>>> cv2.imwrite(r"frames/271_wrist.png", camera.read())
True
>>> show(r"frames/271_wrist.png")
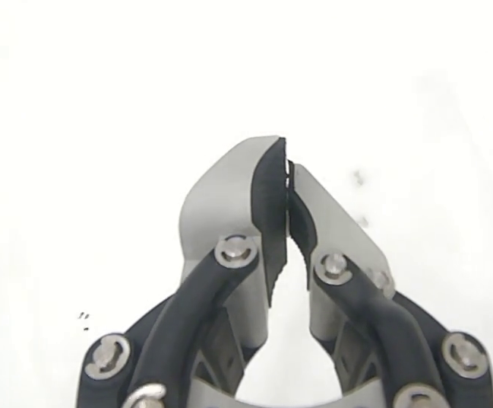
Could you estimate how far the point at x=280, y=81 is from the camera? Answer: I'd say 23.0 cm.
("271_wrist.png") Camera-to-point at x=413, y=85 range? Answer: 21.5 cm, roughly.
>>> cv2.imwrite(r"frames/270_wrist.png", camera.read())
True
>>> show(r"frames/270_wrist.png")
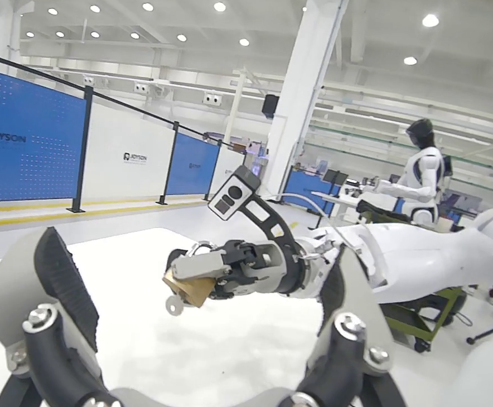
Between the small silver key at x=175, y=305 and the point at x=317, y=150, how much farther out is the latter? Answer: 703.8 cm behind.
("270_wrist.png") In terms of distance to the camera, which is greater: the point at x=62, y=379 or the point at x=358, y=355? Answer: It's the point at x=358, y=355.
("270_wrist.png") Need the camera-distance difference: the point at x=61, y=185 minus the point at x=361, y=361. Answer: By about 219.0 cm.
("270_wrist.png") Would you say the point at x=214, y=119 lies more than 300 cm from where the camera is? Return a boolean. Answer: true
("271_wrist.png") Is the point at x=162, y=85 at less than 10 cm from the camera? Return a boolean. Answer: false
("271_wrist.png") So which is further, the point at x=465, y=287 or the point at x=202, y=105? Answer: The point at x=202, y=105 is more distant.
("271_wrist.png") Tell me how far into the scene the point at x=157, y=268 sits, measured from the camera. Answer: 23.7 cm from the camera.
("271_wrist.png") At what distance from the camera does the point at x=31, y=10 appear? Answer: The camera is 26.1 cm from the point at x=31, y=10.
